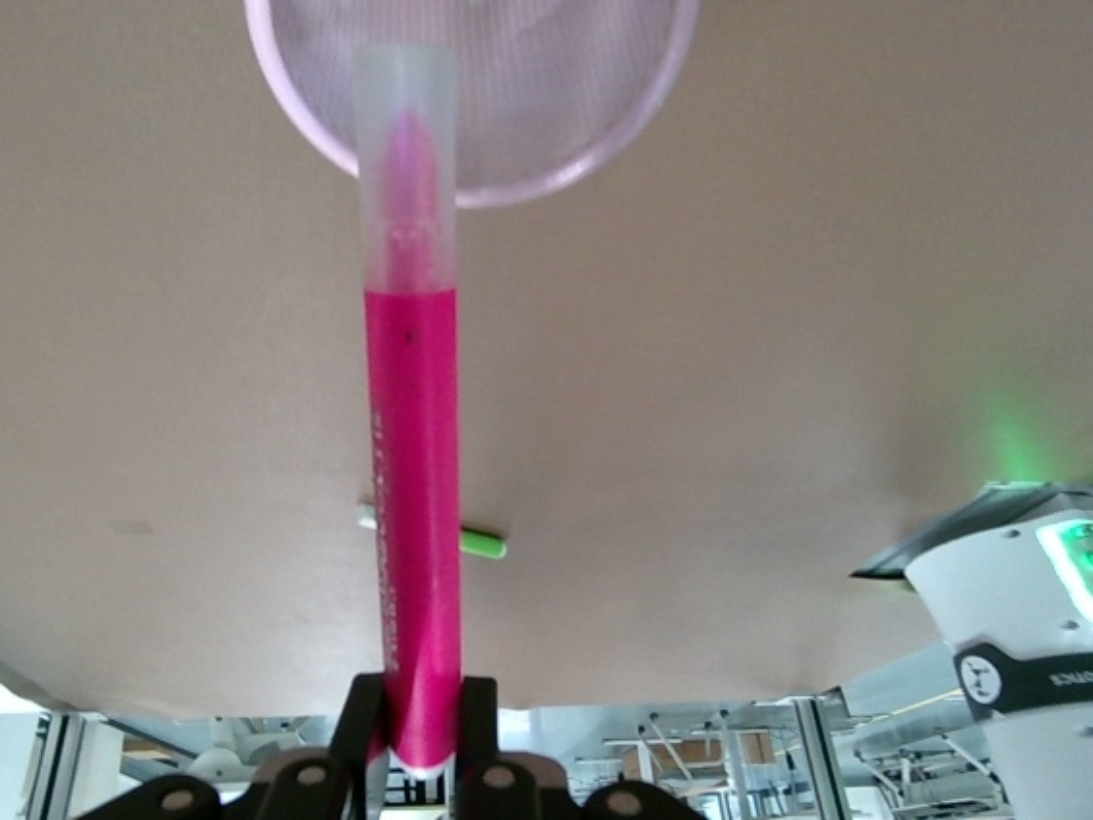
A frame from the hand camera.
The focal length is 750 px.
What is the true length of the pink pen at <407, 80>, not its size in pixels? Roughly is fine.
Around 13 centimetres long.
